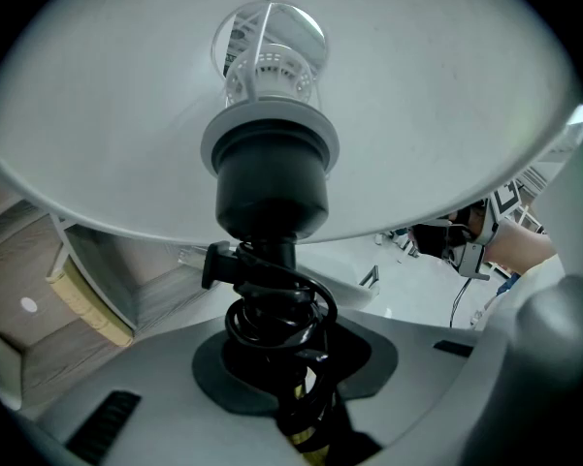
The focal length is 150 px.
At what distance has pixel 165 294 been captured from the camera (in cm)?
30.6

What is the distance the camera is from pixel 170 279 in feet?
1.119

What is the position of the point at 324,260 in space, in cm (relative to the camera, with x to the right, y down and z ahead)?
(23.0, 18.9, 99.7)

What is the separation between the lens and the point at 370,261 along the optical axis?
5.821 feet

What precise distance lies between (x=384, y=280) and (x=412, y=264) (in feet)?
2.633

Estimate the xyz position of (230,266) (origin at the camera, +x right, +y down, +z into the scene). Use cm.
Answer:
(-3.7, 2.0, 8.2)

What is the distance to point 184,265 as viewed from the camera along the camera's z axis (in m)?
0.392

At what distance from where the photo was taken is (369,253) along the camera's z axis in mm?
1904

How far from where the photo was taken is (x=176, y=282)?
13.43 inches

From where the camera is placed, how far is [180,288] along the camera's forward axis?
33.4 centimetres

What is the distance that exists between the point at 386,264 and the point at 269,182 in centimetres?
217.8

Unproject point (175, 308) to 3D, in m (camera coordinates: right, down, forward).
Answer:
(-0.303, 0.197, 0.293)

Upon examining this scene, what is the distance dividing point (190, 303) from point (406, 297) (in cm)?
191.6

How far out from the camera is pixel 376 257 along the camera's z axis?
6.091ft

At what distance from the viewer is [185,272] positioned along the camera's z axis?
1.233 feet

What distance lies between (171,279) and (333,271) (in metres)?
0.849
